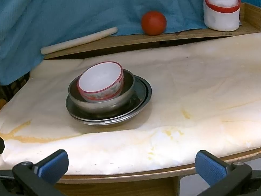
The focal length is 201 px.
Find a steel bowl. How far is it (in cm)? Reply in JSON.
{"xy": [102, 104], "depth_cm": 33.1}
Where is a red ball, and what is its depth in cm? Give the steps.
Location: (153, 23)
Endpoints: (141, 23), (167, 23)
Apparent size = 167 - 141 = 26 px
Physical size: about 7.2 cm
Depth = focal length * physical size / apparent size = 201 * 7.2 / 26 = 55.7 cm
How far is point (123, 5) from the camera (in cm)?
56.1
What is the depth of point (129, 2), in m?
0.55
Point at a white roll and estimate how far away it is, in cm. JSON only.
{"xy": [78, 41], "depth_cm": 54.8}
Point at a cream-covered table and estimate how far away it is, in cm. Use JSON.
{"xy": [209, 91], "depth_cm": 40.0}
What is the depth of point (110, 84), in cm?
34.5
